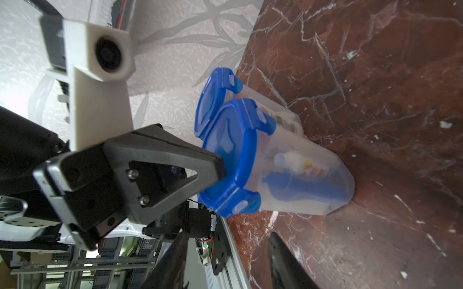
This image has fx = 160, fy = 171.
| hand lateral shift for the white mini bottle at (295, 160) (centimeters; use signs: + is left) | -5.3 |
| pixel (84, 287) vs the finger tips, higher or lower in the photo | lower |
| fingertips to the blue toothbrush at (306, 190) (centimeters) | 8.0 |
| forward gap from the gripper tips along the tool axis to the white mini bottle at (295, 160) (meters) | 0.047 |
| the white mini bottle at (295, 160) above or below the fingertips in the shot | above |
